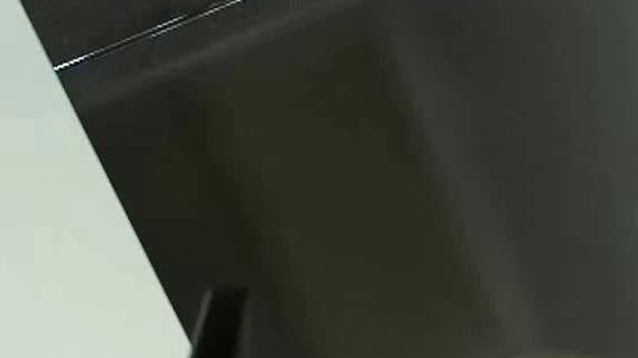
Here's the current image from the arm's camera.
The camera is 19.4 inches above the table.
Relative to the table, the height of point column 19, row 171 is 0.0 inches.
